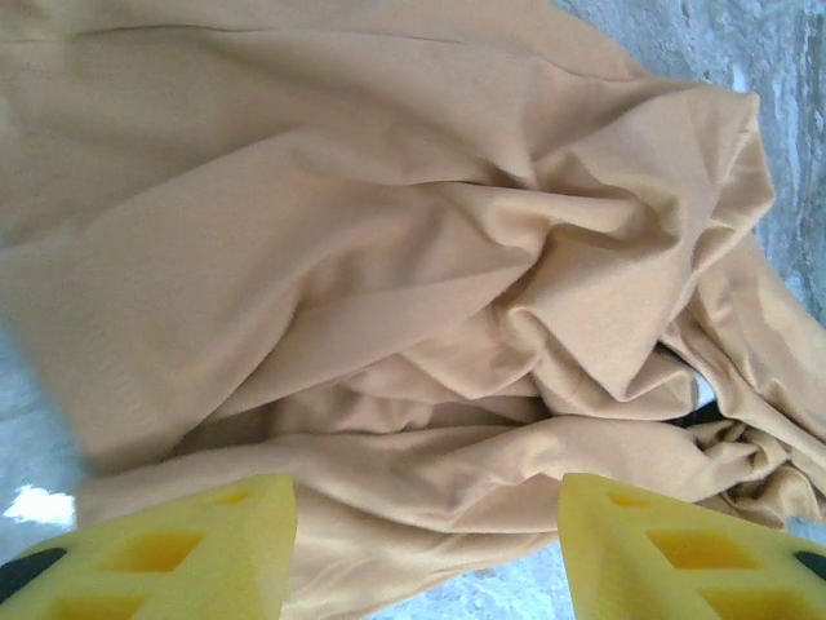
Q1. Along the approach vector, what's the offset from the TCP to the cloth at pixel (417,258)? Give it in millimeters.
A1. 89 mm forward.

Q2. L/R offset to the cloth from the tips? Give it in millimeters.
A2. About 3 mm left.

